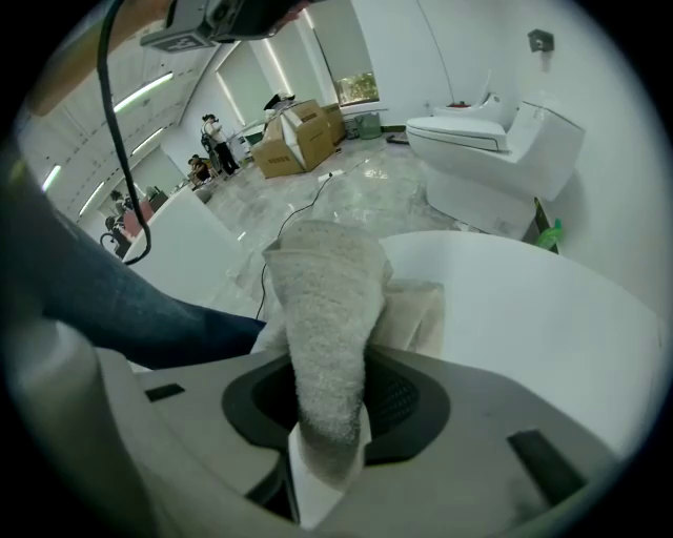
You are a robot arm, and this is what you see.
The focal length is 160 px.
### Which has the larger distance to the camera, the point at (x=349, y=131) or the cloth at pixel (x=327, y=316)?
The point at (x=349, y=131)

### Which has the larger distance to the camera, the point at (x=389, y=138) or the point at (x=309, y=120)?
The point at (x=389, y=138)

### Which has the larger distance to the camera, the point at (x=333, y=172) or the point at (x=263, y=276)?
The point at (x=333, y=172)

